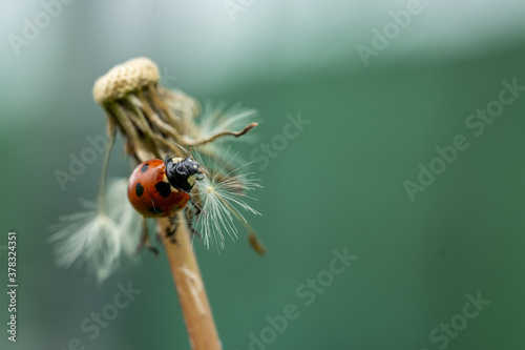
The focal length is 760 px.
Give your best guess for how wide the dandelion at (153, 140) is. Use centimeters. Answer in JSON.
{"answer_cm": 1.9}
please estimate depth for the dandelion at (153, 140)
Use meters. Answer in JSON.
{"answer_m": 0.071}
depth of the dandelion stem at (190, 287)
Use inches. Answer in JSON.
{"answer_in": 2.7}
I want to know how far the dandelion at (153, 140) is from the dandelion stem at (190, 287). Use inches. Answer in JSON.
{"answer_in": 0.6}
